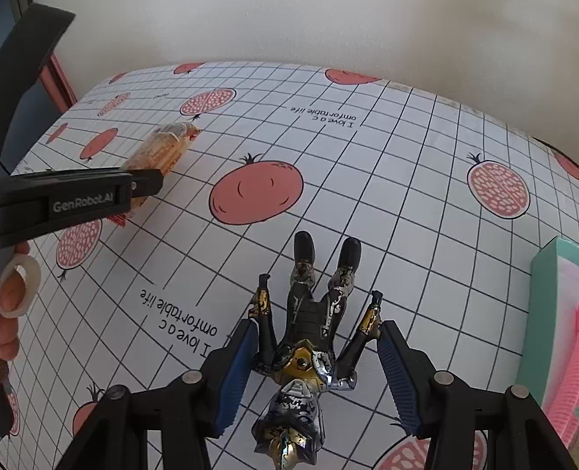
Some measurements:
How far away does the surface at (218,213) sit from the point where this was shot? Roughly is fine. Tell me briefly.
I'd say 0.18 m.
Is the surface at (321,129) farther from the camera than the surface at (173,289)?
yes
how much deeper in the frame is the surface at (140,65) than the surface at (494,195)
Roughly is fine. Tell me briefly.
The surface at (140,65) is 0.38 m farther back.
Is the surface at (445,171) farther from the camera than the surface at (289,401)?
yes
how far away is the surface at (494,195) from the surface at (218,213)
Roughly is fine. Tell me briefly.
That's roughly 0.20 m.
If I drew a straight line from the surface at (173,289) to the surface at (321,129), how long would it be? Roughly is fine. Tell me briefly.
I'd say 0.17 m.
